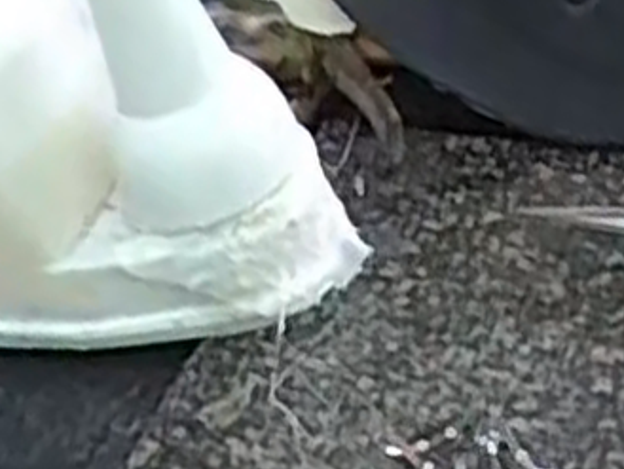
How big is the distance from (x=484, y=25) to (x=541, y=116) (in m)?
0.05

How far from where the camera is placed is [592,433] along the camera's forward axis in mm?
469

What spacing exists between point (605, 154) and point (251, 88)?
156mm

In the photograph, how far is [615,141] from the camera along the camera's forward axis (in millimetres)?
576

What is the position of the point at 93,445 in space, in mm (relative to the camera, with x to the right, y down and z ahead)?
(-81, 79, 533)

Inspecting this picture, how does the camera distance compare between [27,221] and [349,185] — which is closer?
[27,221]

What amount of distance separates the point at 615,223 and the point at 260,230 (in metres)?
0.14

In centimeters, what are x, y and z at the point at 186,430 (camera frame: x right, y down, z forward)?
(-4.5, 7.0, 50.7)

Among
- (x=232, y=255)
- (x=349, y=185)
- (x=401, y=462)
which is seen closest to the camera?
(x=401, y=462)

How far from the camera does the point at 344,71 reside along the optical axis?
1.999ft

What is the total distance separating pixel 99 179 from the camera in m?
0.55

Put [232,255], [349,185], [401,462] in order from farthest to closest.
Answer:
[349,185], [232,255], [401,462]

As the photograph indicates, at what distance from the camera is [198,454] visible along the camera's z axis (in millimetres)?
498

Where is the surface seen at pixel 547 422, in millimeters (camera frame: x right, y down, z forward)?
(81, 65, 477)

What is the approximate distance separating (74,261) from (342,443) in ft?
0.42

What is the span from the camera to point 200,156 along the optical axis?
0.51 metres

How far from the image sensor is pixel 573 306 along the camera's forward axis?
1.691 feet

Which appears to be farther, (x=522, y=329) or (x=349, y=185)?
(x=349, y=185)

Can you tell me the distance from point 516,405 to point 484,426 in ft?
0.05

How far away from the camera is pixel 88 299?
1.769 ft

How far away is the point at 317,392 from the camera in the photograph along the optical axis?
50.9 centimetres

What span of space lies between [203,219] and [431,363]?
9.9 cm
